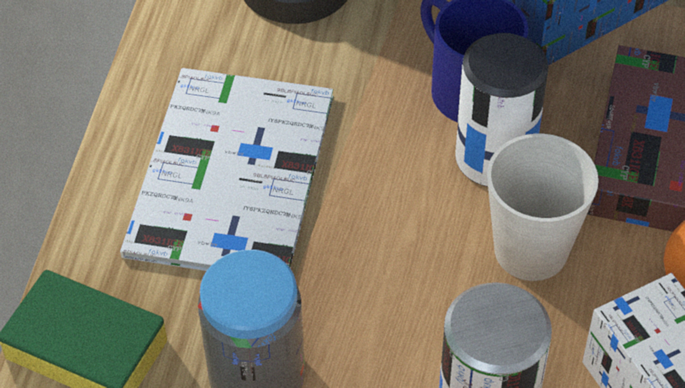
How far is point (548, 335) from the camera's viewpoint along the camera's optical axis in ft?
3.50

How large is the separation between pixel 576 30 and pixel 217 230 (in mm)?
361

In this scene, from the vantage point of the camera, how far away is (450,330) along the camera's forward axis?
1068 millimetres

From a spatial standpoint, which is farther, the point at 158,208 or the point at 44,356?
the point at 158,208

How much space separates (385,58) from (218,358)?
14.88 inches

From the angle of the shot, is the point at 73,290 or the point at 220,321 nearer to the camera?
the point at 220,321

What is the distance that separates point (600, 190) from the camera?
1.23 metres

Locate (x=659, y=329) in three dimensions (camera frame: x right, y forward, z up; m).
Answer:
(0.226, 1.107, -0.096)

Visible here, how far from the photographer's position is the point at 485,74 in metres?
1.19

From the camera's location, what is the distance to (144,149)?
1.31 meters

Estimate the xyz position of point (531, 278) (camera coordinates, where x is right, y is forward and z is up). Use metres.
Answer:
(0.149, 1.219, -0.066)

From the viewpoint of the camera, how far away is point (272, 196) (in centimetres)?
126.4

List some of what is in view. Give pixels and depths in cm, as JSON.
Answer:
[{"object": "jar", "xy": [252, 322], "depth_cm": 105.9}, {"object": "can", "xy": [497, 99], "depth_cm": 118.5}]

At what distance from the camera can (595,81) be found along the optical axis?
1.35 metres

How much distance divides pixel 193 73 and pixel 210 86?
2.1cm

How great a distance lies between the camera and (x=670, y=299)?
1122mm

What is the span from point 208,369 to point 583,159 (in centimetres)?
32.3

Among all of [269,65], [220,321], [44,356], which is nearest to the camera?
[220,321]
